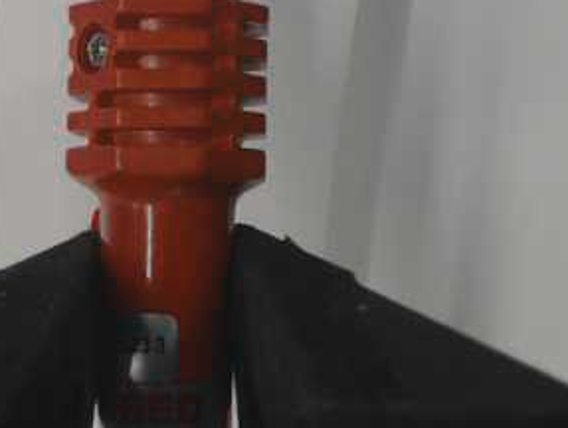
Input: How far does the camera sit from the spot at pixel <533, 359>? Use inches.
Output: About 9.4 in.
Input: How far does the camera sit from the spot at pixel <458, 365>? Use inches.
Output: About 3.9 in.
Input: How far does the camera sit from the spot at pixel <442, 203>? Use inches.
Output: About 9.0 in.
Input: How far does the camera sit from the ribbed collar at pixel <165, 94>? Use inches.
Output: About 5.8 in.
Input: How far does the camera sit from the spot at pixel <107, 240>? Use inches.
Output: About 6.0 in.
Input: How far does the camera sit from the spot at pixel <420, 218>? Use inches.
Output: About 9.0 in.
